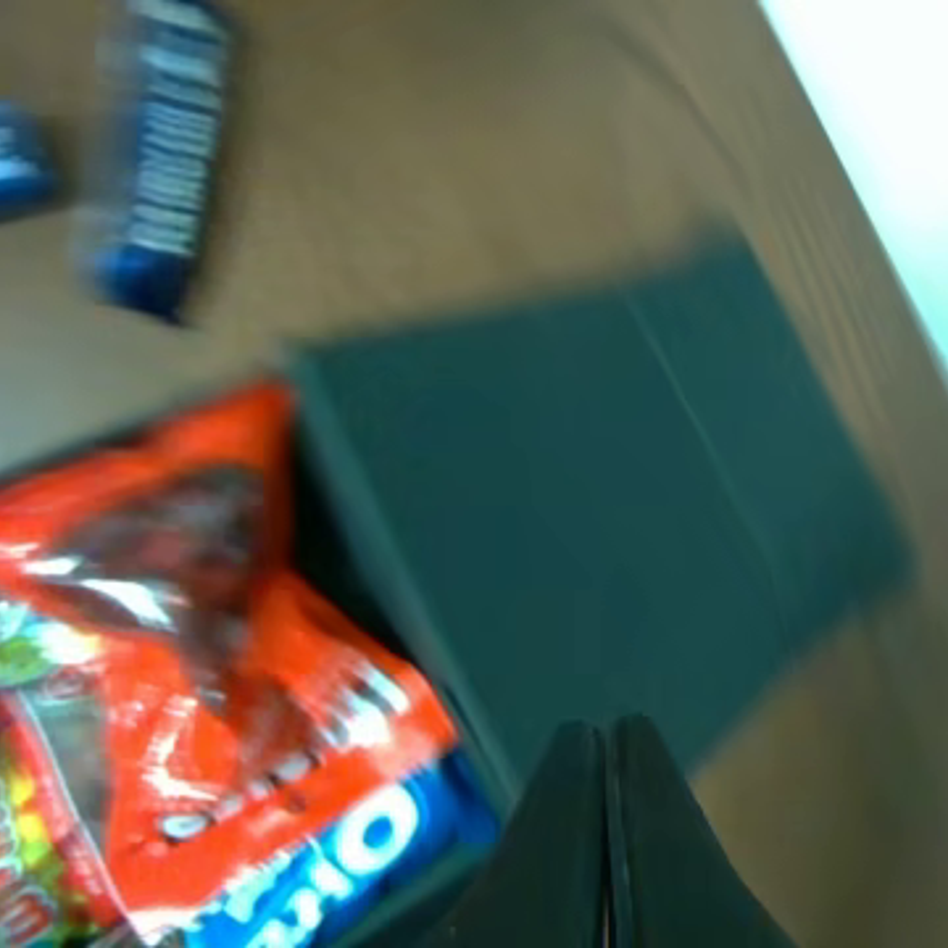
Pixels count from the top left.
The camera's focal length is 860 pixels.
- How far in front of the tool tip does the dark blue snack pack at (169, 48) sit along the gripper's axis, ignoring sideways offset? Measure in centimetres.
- 30.7 centimetres forward.
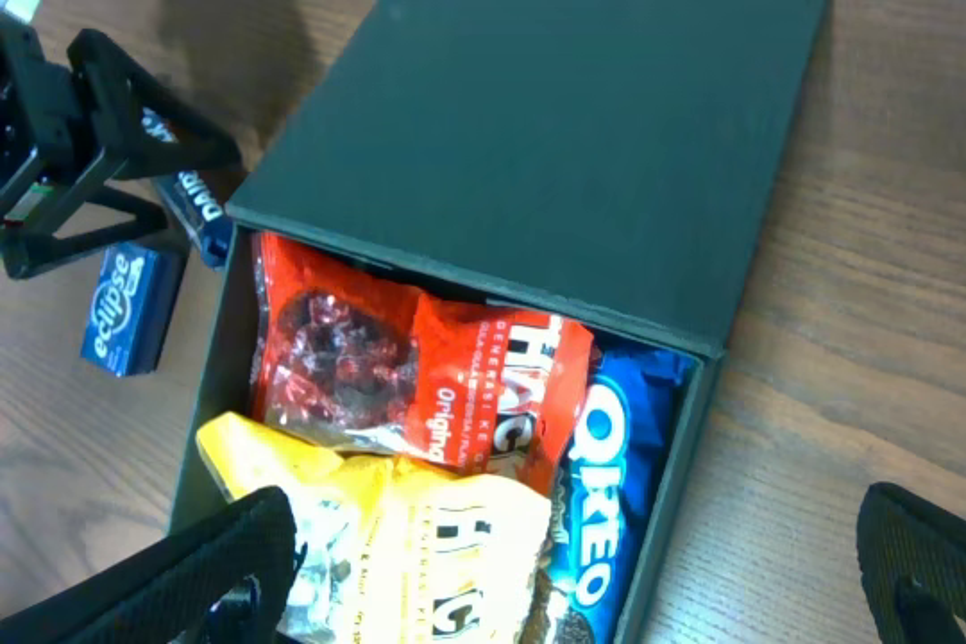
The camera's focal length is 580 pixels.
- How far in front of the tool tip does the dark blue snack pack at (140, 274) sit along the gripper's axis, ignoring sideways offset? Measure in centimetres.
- 23.6 centimetres forward.
